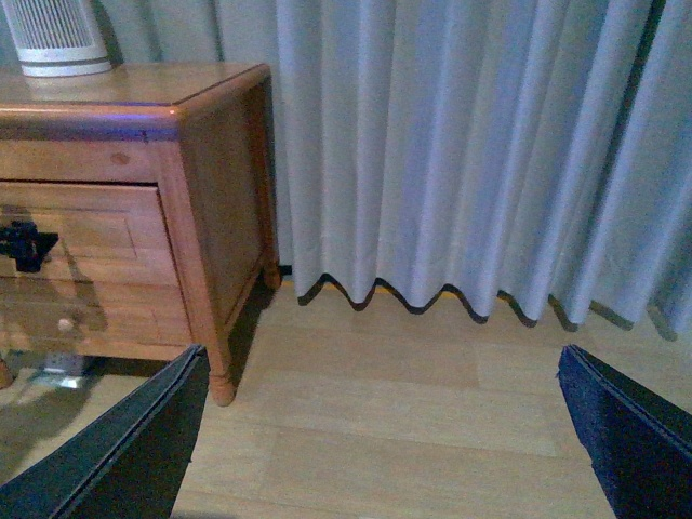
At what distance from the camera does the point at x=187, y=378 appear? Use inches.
Roughly 3.5 in.

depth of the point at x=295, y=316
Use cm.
Roughly 94.8 cm.

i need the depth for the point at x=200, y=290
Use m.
Roughly 0.577 m.

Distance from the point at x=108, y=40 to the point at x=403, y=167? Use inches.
Roughly 23.1 in.

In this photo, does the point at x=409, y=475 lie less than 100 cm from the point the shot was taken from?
Yes.

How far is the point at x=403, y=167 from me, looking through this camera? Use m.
Roughly 0.829 m.

